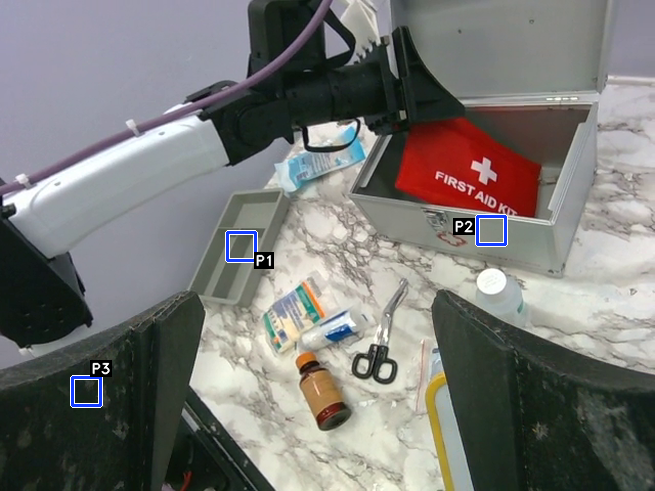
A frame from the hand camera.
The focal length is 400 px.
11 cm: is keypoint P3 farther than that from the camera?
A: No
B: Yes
A
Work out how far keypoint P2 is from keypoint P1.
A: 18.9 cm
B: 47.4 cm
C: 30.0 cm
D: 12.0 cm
B
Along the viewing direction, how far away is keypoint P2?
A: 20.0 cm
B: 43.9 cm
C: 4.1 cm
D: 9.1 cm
B
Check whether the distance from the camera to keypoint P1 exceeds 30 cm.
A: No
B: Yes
B
